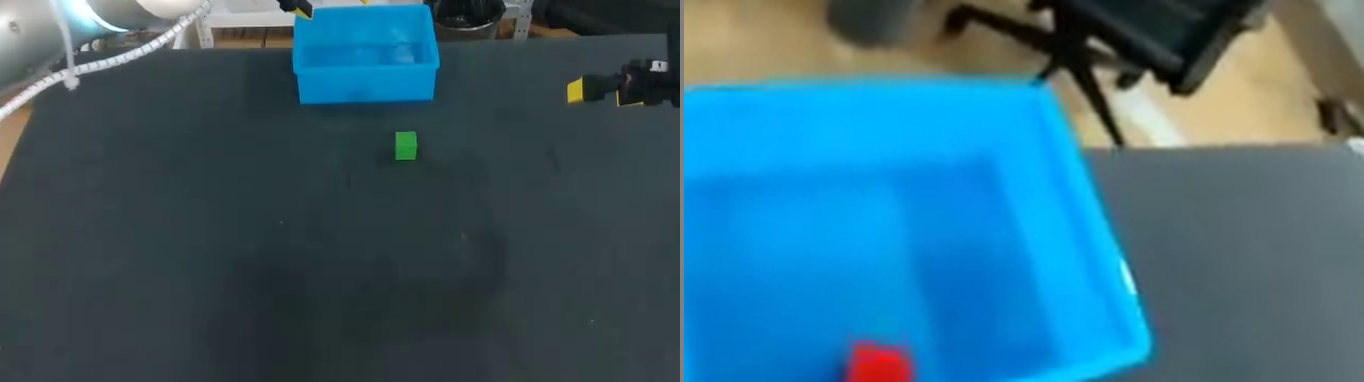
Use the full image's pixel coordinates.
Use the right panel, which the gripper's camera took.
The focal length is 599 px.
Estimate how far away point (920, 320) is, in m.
0.32
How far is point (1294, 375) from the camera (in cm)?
43.5
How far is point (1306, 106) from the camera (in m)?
2.21
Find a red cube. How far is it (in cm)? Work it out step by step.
Location: (881, 377)
Edges: (843, 376), (915, 376)
Size in pixels = 915 - 843 = 72 px
True size: about 3.4 cm
Depth = focal length * true size / size in pixels = 599 * 3.4 / 72 = 28.3 cm
